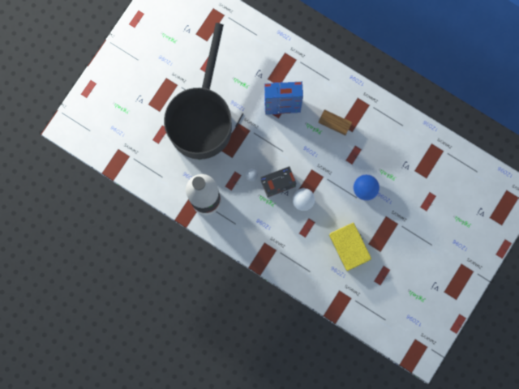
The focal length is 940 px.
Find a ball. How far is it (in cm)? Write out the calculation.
Location: (303, 199)
Opposite edges: (293, 199), (314, 199)
Apparent span = 314 - 293 = 21 px
True span: about 5.3 cm
Depth = focal length * true span / apparent span = 940 * 5.3 / 21 = 237.2 cm
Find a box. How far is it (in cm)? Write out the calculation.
Location: (283, 97)
Opposite edges: (265, 99), (303, 96)
Apparent span = sqrt((303 - 265)^2 + (99 - 96)^2) = 38 px
True span: about 9.2 cm
Depth = focal length * true span / apparent span = 940 * 9.2 / 38 = 227.6 cm
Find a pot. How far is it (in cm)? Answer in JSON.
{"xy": [200, 114], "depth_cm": 244.1}
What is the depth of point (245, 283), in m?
3.083
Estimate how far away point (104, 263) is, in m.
3.094
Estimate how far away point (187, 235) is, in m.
3.106
